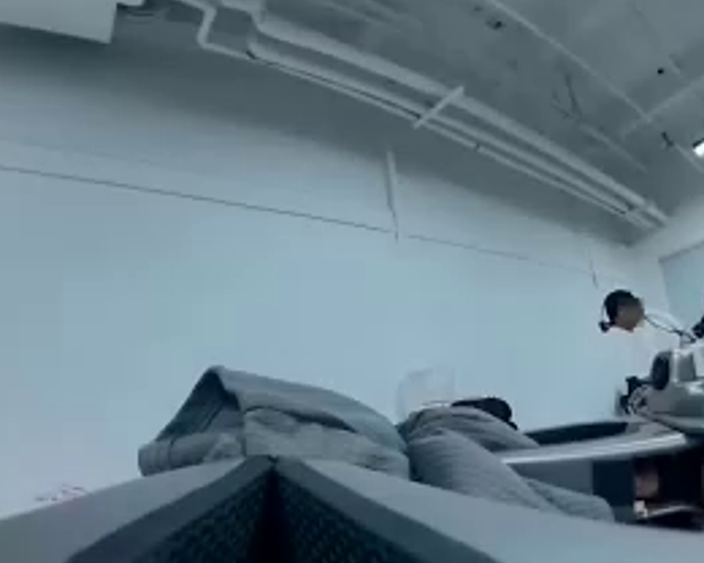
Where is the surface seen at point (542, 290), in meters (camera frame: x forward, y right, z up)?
(3.377, 1.601, -0.088)

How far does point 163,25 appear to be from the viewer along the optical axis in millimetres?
1979

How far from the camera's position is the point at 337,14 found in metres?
2.249

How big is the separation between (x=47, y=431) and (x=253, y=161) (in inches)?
65.41

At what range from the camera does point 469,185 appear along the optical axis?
3.217 m

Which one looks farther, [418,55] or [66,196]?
[418,55]

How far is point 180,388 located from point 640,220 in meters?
4.933

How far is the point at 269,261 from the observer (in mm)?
2017

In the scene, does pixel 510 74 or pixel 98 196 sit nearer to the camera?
pixel 98 196

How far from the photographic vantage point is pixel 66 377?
135.1cm

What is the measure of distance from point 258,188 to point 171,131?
55.6 cm

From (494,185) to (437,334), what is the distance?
5.257 feet

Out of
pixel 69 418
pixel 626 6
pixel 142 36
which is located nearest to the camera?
pixel 69 418

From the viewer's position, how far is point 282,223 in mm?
2127

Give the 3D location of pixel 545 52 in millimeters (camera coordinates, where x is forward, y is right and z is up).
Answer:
(3253, 1776, 1977)

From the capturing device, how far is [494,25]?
2.975 m

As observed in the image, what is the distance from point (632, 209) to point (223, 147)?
425.4 centimetres

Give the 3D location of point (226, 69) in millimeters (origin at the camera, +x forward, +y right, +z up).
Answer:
(2227, -738, 1308)

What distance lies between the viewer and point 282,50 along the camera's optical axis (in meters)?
1.863

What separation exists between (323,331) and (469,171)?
6.519ft

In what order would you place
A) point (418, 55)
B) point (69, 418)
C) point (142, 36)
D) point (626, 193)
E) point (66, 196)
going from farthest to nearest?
point (626, 193) → point (418, 55) → point (142, 36) → point (66, 196) → point (69, 418)

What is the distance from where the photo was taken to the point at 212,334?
5.742 feet

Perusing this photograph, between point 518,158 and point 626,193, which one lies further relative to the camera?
point 626,193
